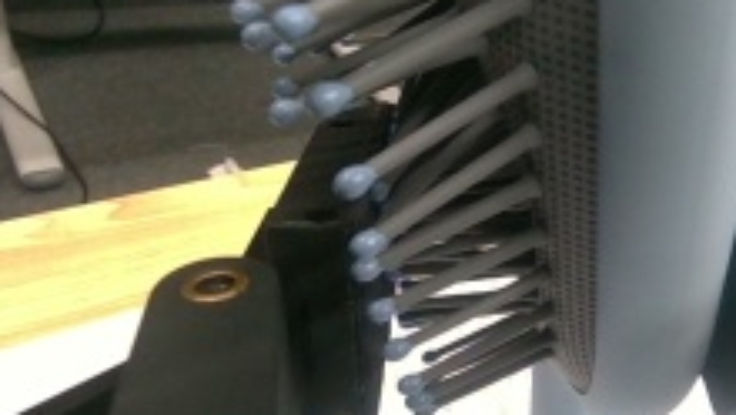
[INFO] the bristles at x=419, y=148 depth: 78mm
[INFO] greater camera distance (the spot at pixel x=580, y=262, the spot at pixel x=45, y=25): The spot at pixel x=45, y=25
[INFO] the bristles at x=419, y=148 ↔ the spot at pixel x=41, y=61 distance: 1733mm
[INFO] greater camera distance (the spot at pixel x=41, y=61, the spot at pixel x=667, y=85): The spot at pixel x=41, y=61
[INFO] camera-to-spot at pixel x=225, y=165 distance: 1486mm
[INFO] farther from camera (the spot at pixel x=667, y=312 vs the spot at pixel x=222, y=15): The spot at pixel x=222, y=15
[INFO] the spot at pixel x=667, y=312 / the spot at pixel x=225, y=165 distance: 1441mm
